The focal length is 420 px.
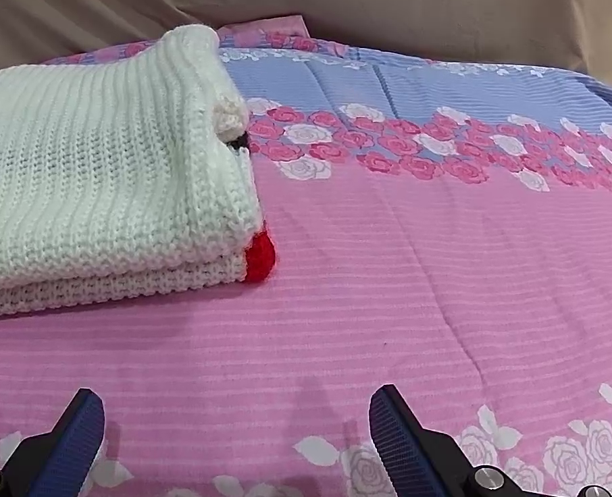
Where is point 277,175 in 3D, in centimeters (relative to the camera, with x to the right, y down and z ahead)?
(-1.8, -4.7, 26.4)

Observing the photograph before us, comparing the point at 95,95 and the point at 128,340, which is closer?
the point at 128,340

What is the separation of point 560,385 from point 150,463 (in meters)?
0.171

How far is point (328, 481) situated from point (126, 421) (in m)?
0.072

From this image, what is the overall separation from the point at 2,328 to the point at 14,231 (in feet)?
0.151

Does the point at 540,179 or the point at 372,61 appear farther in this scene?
the point at 372,61

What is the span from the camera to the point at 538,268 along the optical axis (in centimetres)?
21.6

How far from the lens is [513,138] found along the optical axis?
0.360 m

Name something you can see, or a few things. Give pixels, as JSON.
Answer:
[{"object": "blue band", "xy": [438, 84]}]

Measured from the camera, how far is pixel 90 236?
0.472 ft

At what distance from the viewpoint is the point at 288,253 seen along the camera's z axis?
0.665 feet

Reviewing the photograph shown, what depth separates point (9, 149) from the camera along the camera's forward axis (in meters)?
0.167

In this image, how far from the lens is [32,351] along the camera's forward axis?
0.141 m

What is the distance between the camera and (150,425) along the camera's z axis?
127 millimetres

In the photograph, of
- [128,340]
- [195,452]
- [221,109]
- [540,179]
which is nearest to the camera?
[195,452]

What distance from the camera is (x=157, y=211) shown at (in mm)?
151

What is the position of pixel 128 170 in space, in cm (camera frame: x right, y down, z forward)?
(-7.4, -3.4, 16.4)

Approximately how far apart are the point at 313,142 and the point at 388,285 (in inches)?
5.91
